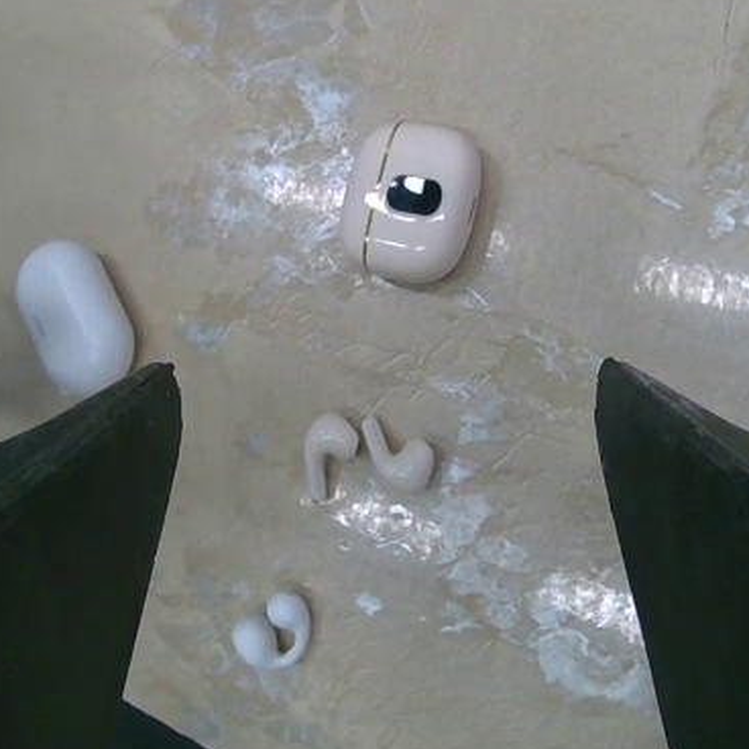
The estimated distance from the C-shaped white earbud located at (410, 465) to the white stemmed earbud located at (287, 611) is sixty-eight millimetres.
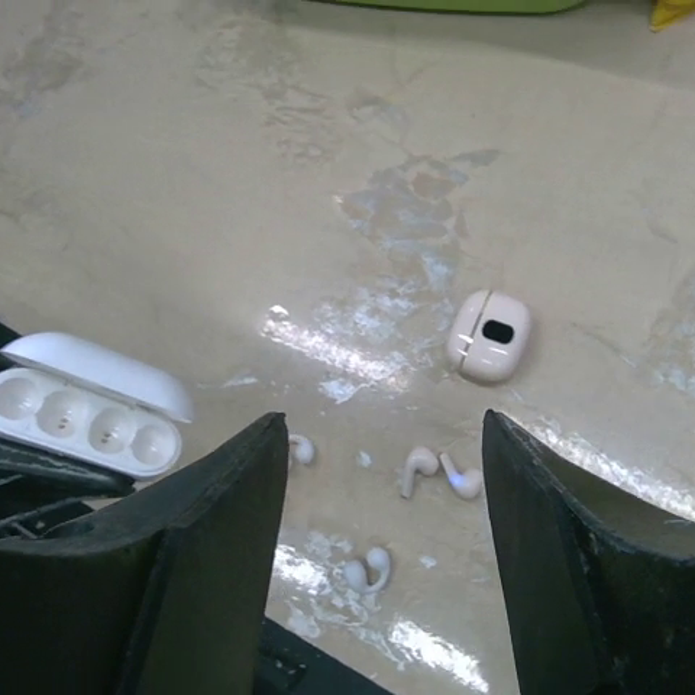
The estimated distance from the lid located at (73, 358) to the white stemmed earbud located at (378, 556) is two hundred two millimetres.
